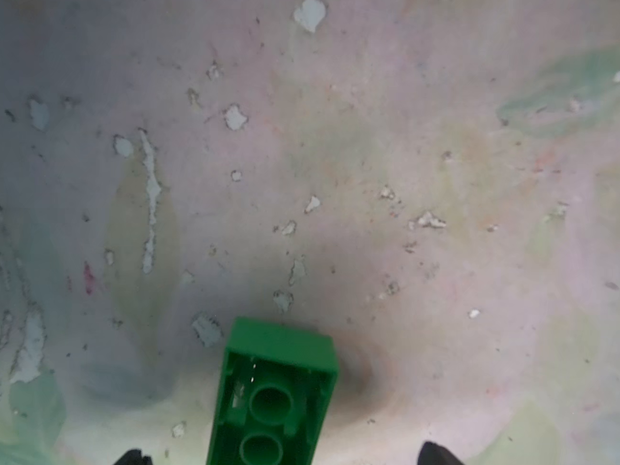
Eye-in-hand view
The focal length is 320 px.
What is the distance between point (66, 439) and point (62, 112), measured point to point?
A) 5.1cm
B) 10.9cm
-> B
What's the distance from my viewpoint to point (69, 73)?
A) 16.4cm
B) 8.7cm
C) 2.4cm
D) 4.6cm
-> B
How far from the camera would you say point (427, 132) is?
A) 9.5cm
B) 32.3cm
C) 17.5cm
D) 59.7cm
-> A
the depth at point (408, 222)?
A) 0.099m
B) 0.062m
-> A
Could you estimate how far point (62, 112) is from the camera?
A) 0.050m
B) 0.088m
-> B
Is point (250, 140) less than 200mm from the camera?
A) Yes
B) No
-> A
